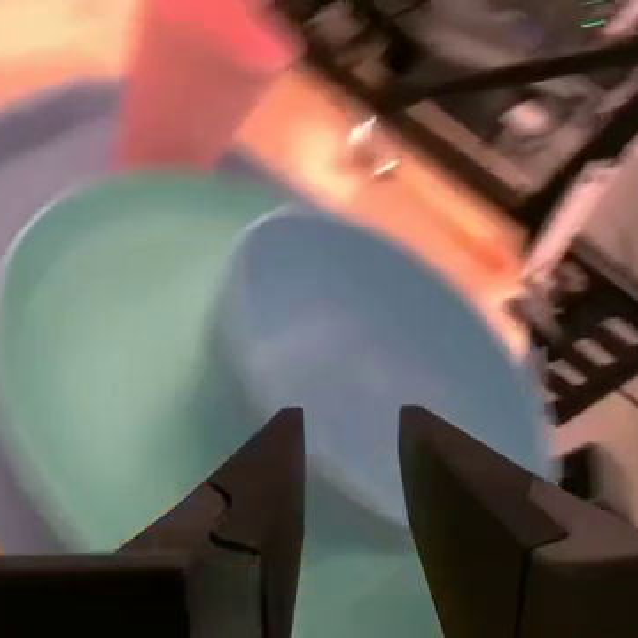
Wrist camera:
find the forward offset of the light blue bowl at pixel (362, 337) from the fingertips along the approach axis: 6.8 inches
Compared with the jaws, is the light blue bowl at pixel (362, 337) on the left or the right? right
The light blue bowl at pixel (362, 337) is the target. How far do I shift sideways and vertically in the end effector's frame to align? right by 0.9 inches, then down by 1.9 inches
